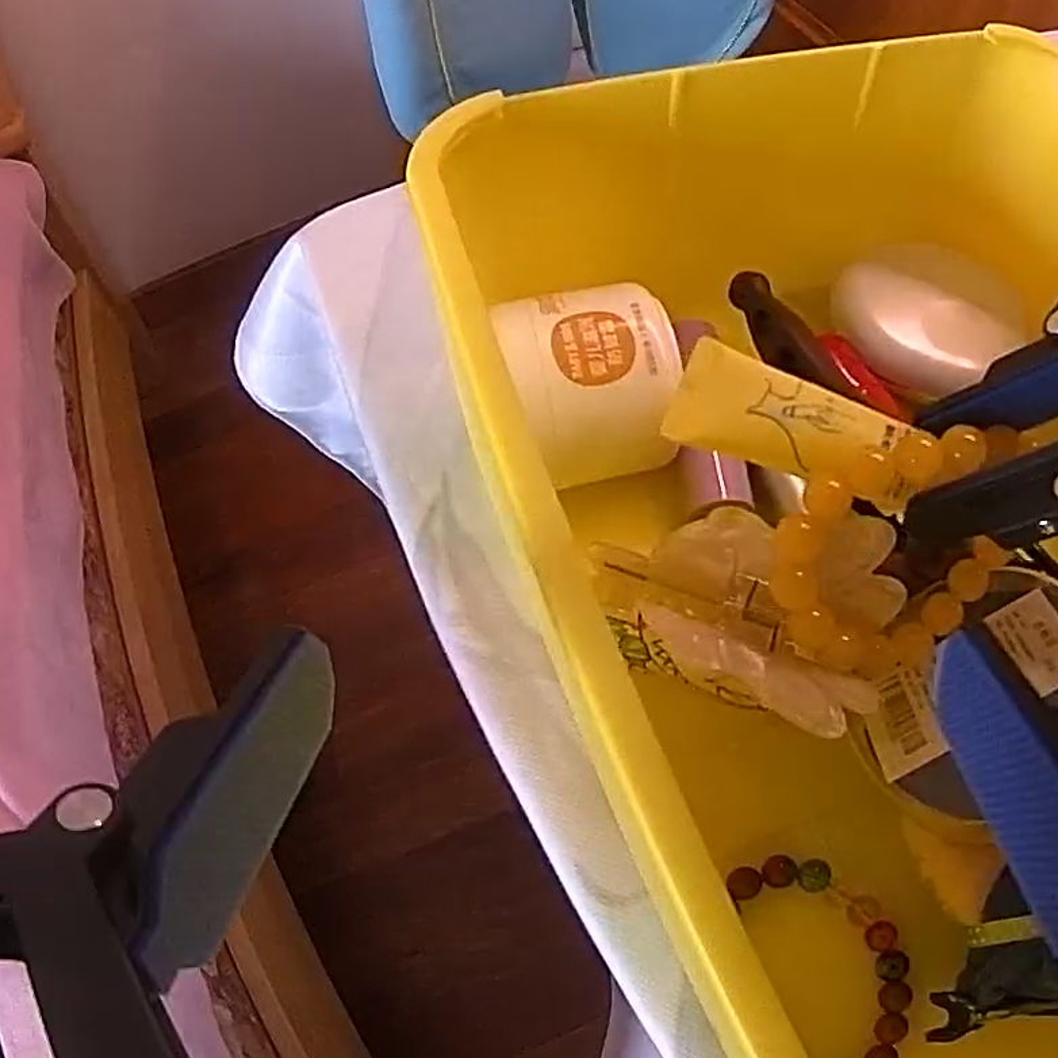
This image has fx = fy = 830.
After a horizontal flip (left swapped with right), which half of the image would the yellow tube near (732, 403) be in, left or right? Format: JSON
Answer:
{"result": "left"}
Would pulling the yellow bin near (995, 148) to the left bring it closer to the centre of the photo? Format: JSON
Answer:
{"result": "yes"}
